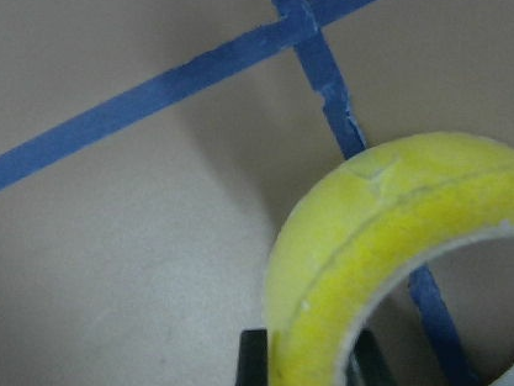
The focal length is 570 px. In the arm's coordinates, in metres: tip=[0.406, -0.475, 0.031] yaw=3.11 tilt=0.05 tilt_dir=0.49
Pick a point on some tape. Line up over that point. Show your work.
Tape: at (422, 196)
Going straight down, the gripper lands at: (306, 365)
Offset right in the image ~ 0.026 m
Offset up in the image ~ 0.052 m
Image right, in the arm's axes = (cos(yaw), sin(yaw)) = (cos(3.11), sin(3.11)) = (-1.000, 0.032)
Image up, in the arm's axes = (-sin(yaw), cos(yaw)) = (-0.032, -1.000)
Move = offset right * image right + offset up * image up = 0.026 * (-1.000, 0.032) + 0.052 * (-0.032, -1.000) = (-0.028, -0.051) m
Target = tip + move = (0.406, -0.475) + (-0.028, -0.051) = (0.378, -0.526) m
Length of the move = sqrt((-0.028)**2 + (-0.051)**2) = 0.058 m
Lined up before the move (within 0.02 m)? 0.058 >= 0.02, so no
